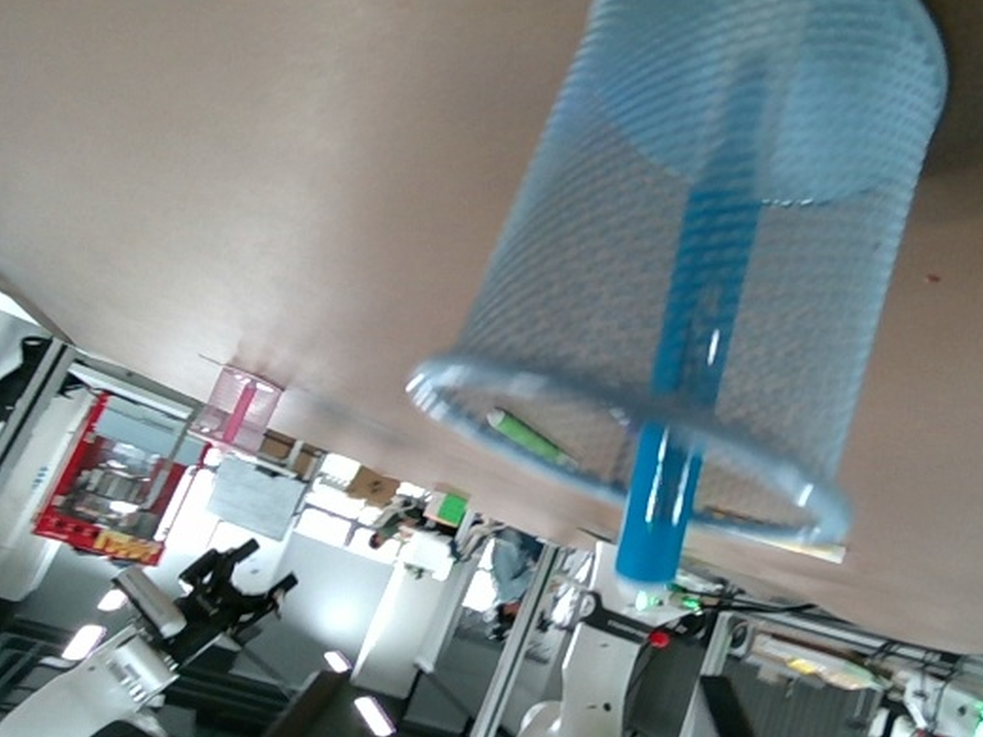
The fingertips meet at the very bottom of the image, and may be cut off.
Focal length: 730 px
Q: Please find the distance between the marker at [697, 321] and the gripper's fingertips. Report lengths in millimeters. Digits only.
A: 99
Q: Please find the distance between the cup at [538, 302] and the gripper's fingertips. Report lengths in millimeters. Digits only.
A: 95
